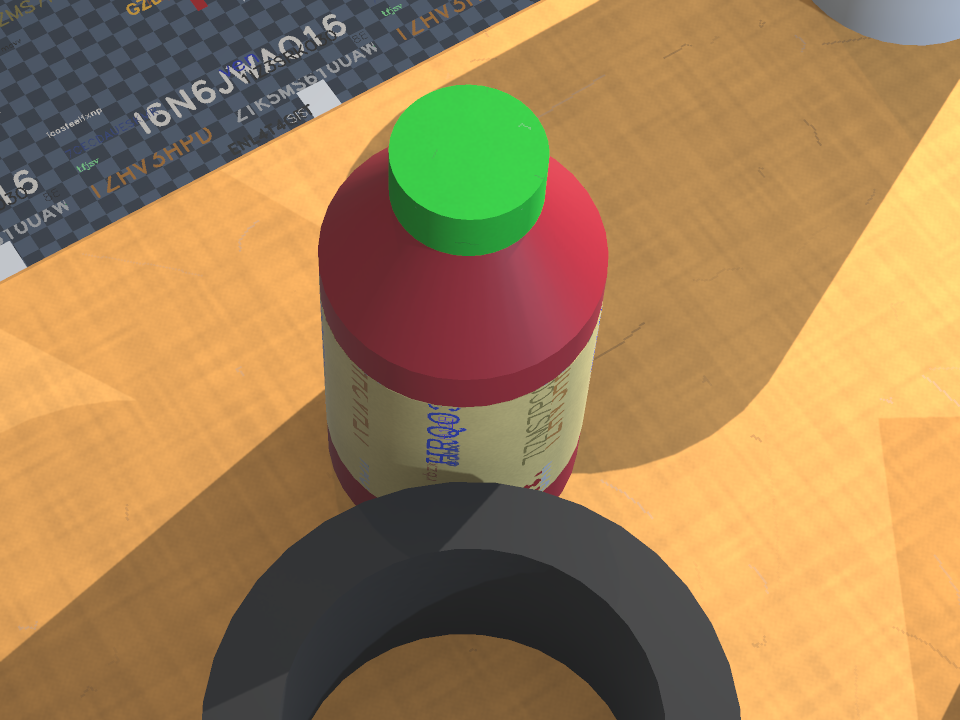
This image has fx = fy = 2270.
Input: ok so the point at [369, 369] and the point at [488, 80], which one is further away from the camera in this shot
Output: the point at [488, 80]
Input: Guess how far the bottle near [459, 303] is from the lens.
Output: Roughly 43.2 centimeters from the viewpoint.
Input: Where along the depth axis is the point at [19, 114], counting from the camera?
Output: Close to 152.7 centimeters.
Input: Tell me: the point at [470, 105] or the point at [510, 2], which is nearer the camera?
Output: The point at [470, 105] is the nearer one.
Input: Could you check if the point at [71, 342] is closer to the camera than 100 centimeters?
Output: Yes.
